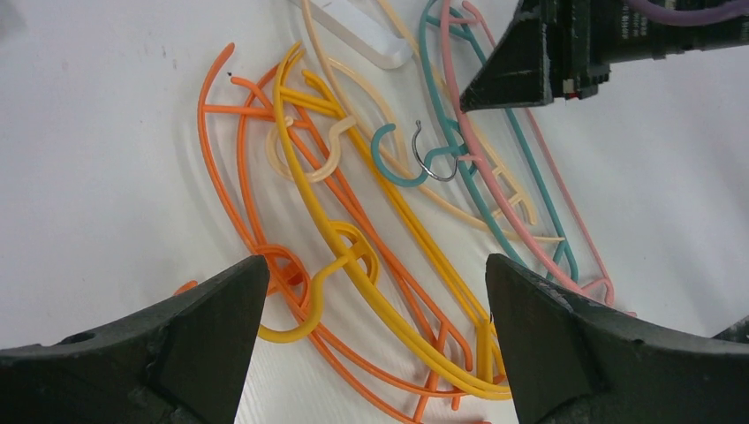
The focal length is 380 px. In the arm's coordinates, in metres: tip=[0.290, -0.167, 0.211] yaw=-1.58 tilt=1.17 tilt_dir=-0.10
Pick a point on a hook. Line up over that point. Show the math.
Hook: pixel (425, 167)
Spot straight below the gripper: (330, 295)
Offset right in the image ≈ 0.089 m
Offset up in the image ≈ 0.125 m
Image right, in the arm's axes = (cos(yaw), sin(yaw)) = (cos(-1.58), sin(-1.58)) = (-0.009, -1.000)
Image up, in the arm's axes = (-sin(yaw), cos(yaw)) = (1.000, -0.009)
Move = offset right × image right + offset up × image up = 0.089 × (-0.009, -1.000) + 0.125 × (1.000, -0.009) = (0.124, -0.090) m
Goal = tip + move = (0.290, -0.167) + (0.124, -0.090) = (0.414, -0.257) m
Distance to move = √(0.124² + (-0.090)²) = 0.153 m
Lined up to begin with (within 0.02 m)? 0.153 ≥ 0.02, so no
